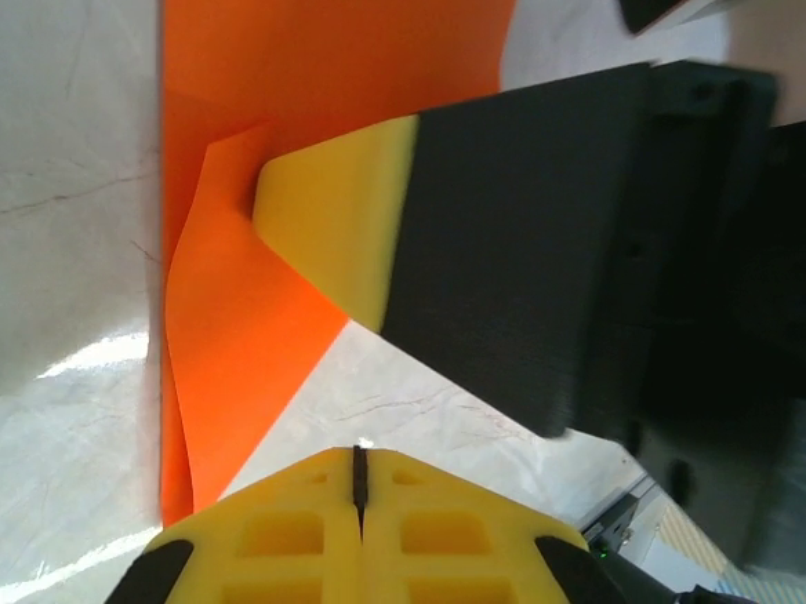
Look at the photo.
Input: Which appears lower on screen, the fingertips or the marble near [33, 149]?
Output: the fingertips
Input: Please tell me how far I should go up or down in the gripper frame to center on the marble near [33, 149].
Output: up by 5.3 cm
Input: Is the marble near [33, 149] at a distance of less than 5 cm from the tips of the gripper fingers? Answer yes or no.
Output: no
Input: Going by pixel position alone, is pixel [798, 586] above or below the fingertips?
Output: below
